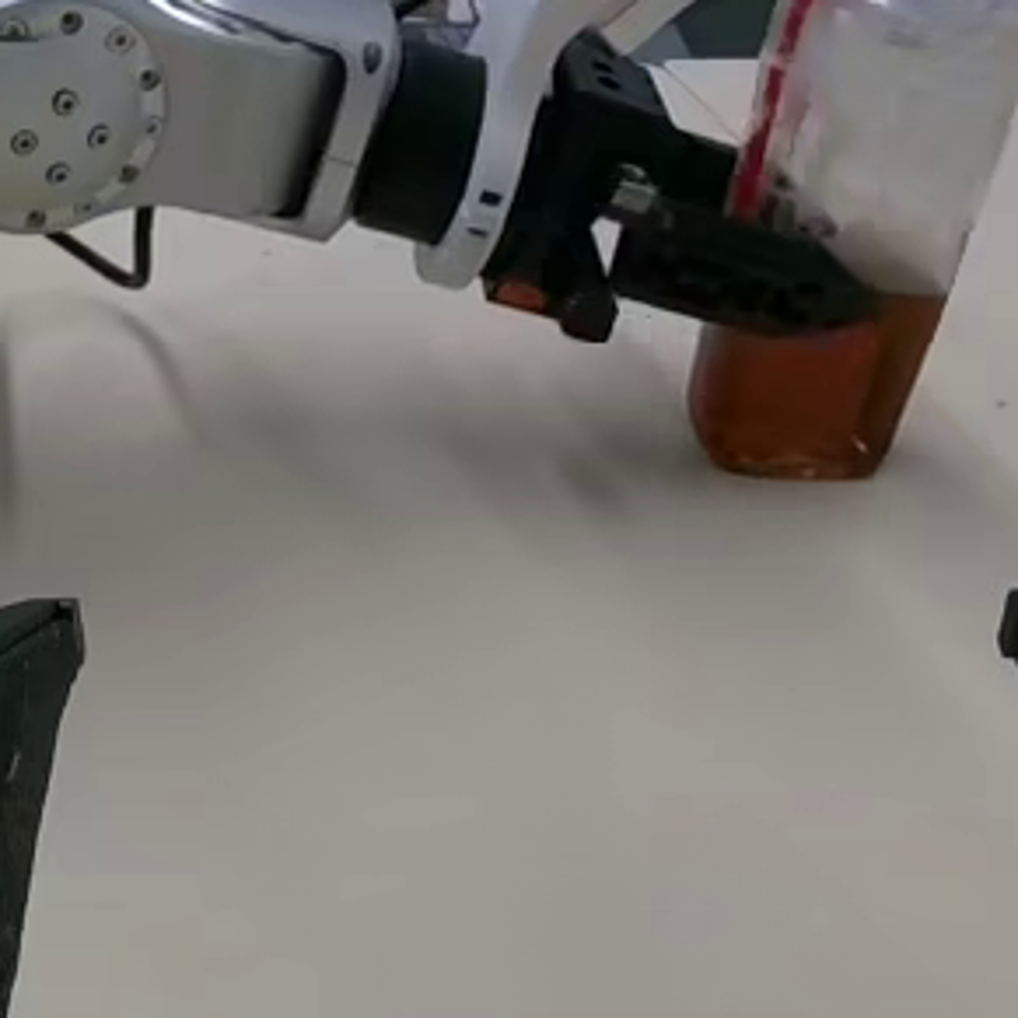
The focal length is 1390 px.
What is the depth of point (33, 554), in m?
0.336
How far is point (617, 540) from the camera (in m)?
0.359
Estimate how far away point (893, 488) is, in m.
0.392
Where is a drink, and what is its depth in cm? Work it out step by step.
Position in the image: (788, 407)
Edge pixels: (690, 386), (914, 386)
Span in the image = 914 - 690 = 224 px
True span ≈ 6.2 cm
Distance from the camera = focal length * true span / span in the image = 1390 * 6.2 / 224 = 38.5 cm
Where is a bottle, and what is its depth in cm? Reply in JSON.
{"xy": [911, 54], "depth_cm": 33.6}
